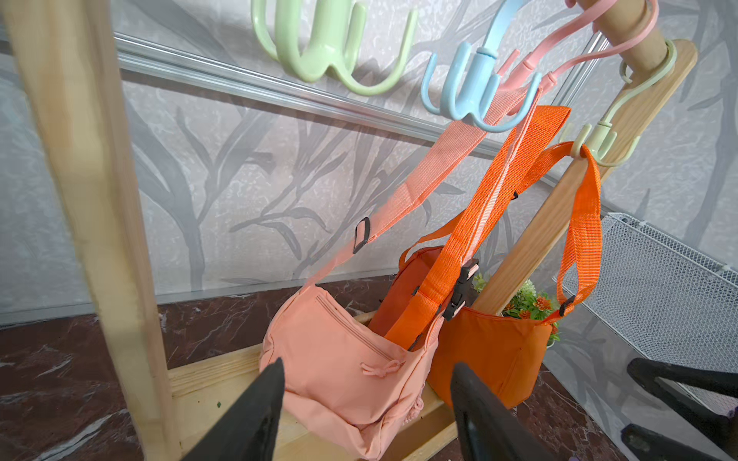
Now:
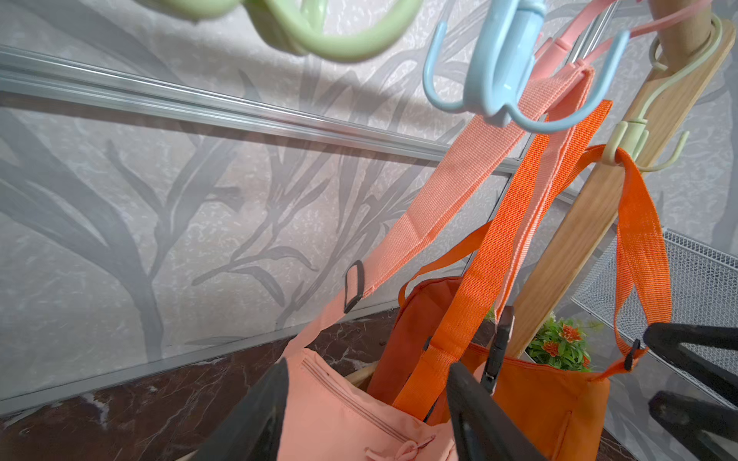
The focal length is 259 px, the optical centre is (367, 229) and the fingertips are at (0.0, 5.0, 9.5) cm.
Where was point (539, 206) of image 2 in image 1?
[500, 185]
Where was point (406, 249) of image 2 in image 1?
[402, 208]
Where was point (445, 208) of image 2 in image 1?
[431, 180]
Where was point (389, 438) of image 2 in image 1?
[379, 357]
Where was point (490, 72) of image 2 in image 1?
[453, 93]
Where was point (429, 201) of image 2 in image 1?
[422, 174]
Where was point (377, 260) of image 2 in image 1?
[380, 217]
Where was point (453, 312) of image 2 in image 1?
[437, 266]
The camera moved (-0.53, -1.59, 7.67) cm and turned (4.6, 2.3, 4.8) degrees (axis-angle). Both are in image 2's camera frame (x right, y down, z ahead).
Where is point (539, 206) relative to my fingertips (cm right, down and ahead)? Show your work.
In image 1: (500, 185)
Lens distortion: small
With the camera's turn undone = (500, 185) rotated by (-4.6, -2.3, -4.8) degrees = (483, 197)
Shift in x = 483 − 539 = -56 px
Pixels from centre = 483 − 367 = 116 px
Depth = (focal length × move right − pixels from centre × move ahead) ÷ shift = (259 × (-0.53) − 116 × 7.67) ÷ (-56) = (-137.27 − 889.72) ÷ (-56) = -1026.99 ÷ (-56) = 18.3 cm
Right of the camera ≈ 12.2 cm
Down from the camera ≈ -1.5 cm
Offset = (right, down, depth) − fingertips = (12.2, -1.5, 18.3) − (0.0, 5.0, 9.5) = (12.2, -6.5, 8.8) cm
Between the fingers? no
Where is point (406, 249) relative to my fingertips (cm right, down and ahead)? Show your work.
In image 1: (402, 208)
Lens distortion: small, but non-square pixels can throw off triangulation
Estimated depth ≈ 20.4 cm
Right of the camera = (x − centre x) × depth ÷ focal length = (406 − 367) × 20.4 ÷ 259 = 3.1 cm
Down from the camera = (y − centre y) × depth ÷ focal length = (249 − 229) × 20.4 ÷ 259 = 1.6 cm
Offset = (right, down, depth) − fingertips = (3.1, 1.6, 20.4) − (0.0, 5.0, 9.5) = (3.1, -3.4, 10.9) cm
Between the fingers? no
